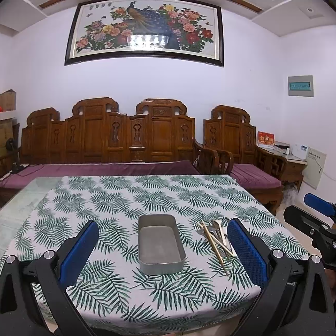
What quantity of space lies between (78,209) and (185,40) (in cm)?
187.9

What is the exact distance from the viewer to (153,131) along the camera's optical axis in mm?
1593

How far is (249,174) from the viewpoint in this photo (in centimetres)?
135.3

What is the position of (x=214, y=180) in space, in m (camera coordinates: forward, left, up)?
(0.965, -0.293, -0.078)

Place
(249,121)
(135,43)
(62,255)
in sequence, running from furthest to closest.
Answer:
(249,121) → (135,43) → (62,255)

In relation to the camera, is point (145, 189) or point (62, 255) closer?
point (62, 255)

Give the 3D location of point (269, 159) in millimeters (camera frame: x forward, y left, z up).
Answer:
(1483, -1113, 110)

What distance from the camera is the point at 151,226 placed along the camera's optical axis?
53.9 cm

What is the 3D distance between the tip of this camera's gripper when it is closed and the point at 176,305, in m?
0.307

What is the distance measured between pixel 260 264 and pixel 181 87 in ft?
5.728

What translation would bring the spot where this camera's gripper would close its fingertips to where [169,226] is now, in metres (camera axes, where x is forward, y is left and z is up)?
(0.415, -0.011, -0.168)

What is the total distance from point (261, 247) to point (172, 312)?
0.326 meters

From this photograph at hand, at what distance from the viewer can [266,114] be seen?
1731 millimetres

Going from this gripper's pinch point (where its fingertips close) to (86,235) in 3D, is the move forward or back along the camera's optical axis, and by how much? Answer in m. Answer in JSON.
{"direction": "back", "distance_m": 0.037}

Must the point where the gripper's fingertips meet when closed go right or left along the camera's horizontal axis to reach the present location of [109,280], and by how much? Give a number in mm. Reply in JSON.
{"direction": "left", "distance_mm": 147}

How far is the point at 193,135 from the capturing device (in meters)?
1.654

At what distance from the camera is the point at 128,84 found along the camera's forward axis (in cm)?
146.8

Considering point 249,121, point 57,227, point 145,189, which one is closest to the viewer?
point 57,227

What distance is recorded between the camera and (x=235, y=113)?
167.1 centimetres

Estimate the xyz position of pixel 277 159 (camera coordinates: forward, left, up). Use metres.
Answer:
(1.369, -1.135, 0.098)

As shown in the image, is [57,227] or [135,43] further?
[135,43]

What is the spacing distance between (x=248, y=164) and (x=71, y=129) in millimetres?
2060

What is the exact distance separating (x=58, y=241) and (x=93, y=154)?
1240mm

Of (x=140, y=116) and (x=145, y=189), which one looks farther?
(x=140, y=116)

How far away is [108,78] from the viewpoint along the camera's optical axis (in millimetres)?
1411

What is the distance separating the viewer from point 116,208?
2.073 ft

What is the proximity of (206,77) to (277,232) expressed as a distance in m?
1.639
